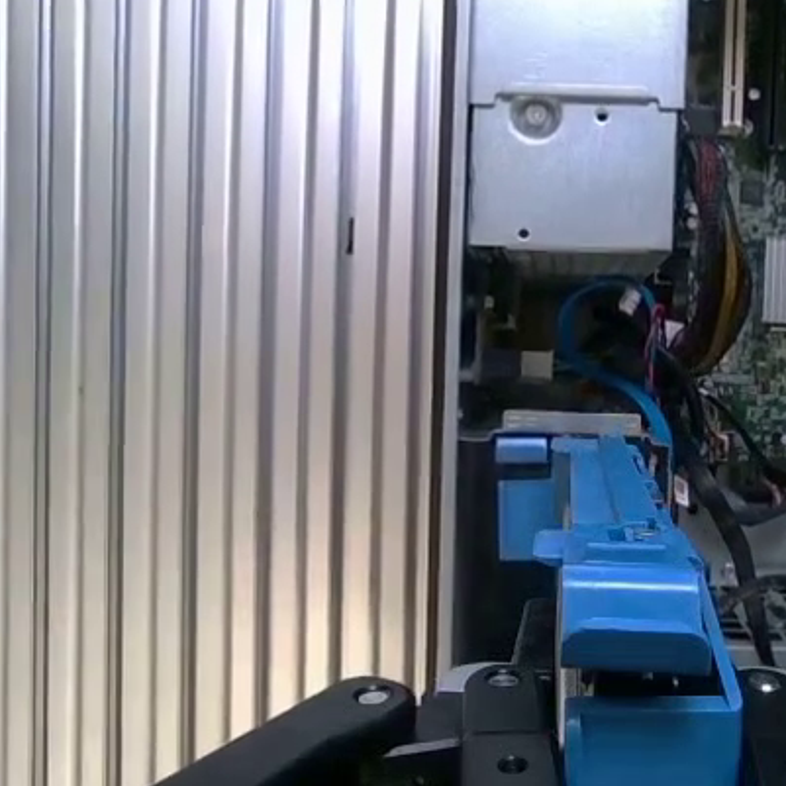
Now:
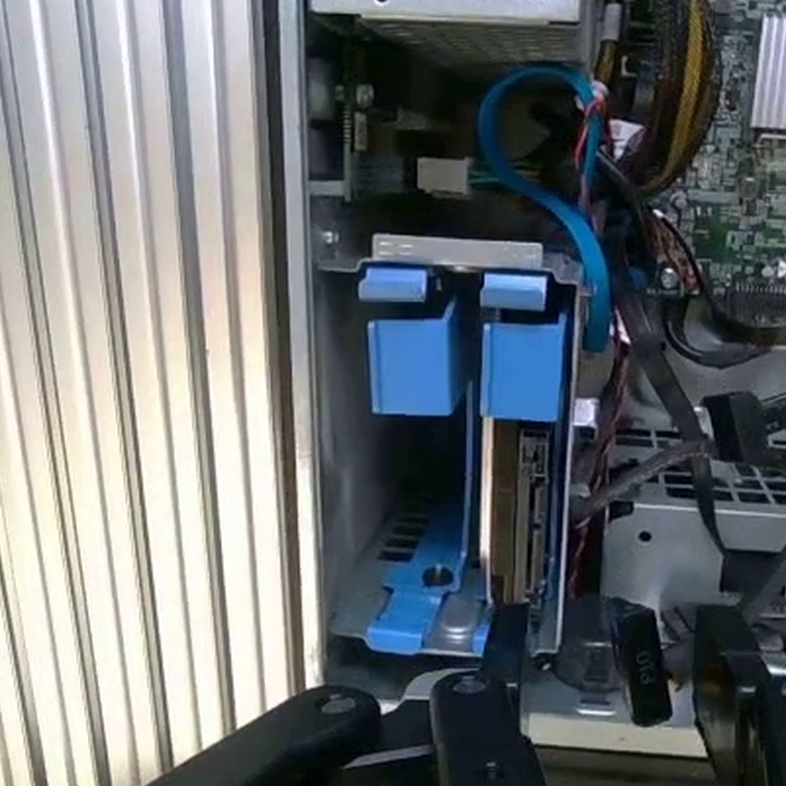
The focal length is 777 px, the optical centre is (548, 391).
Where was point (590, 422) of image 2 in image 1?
hidden
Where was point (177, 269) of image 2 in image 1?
[252, 452]
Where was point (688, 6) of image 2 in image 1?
[725, 235]
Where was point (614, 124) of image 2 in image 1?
[665, 322]
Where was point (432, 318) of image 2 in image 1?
[545, 478]
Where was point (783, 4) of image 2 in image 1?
[778, 229]
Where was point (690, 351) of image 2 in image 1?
[731, 508]
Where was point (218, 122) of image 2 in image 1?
[300, 325]
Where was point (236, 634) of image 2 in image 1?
out of view
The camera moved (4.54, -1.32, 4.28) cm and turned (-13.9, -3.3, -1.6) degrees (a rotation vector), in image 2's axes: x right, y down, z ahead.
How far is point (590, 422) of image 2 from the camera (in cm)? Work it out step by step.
Same point in image 1: hidden, so can't triangulate
Estimated depth ≈ 26.3 cm
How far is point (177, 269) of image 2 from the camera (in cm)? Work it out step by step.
Same point in image 1: (252, 452)
Lens distortion: small
Without the rotation = (252, 452) rotated by (13.9, 3.3, 1.6) degrees = (300, 255)
Parallax in x = 300 - 177 = 123 px
Pixels from centre = 300 - 548 = -248 px
Depth = (focal length * move right - pixels from centre * move ahead) / parallax = (777 * 4.54 - (-248) * 4.28) / 123 = (3527.58 - (-1061.44)) / 123 = 4589.02 / 123 = 37.3 cm
